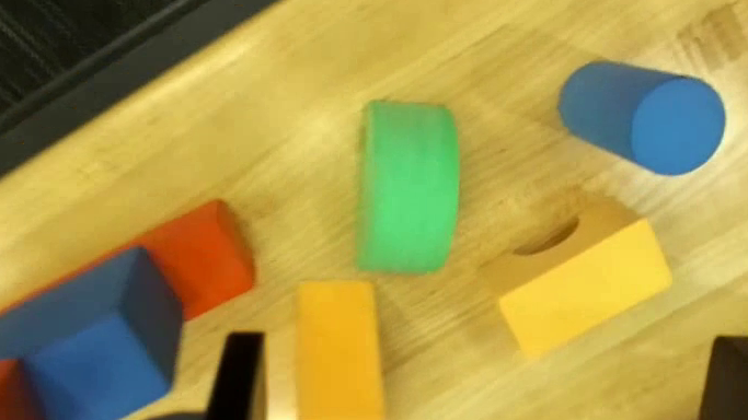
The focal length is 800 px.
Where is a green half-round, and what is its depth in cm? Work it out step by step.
Position in the image: (407, 188)
Edge pixels: (404, 272), (414, 103)
Size in pixels = √((414 − 404)² + (272 − 103)²) = 169 px
Actual size ≈ 7.6 cm
Distance from the camera = focal length × actual size ÷ size in pixels = 800 × 7.6 ÷ 169 = 36.0 cm
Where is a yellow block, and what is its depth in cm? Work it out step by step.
Position in the image: (340, 362)
Edge pixels: (294, 371), (381, 367)
Size in pixels = √((381 − 294)² + (371 − 367)²) = 87 px
Actual size ≈ 4.1 cm
Distance from the camera = focal length × actual size ÷ size in pixels = 800 × 4.1 ÷ 87 = 37.7 cm
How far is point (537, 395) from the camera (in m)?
0.430
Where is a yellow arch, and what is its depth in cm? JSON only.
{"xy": [585, 288], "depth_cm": 36.7}
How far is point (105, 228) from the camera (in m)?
0.374
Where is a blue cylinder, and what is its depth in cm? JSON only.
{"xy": [674, 123], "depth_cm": 30.1}
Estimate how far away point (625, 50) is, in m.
0.369
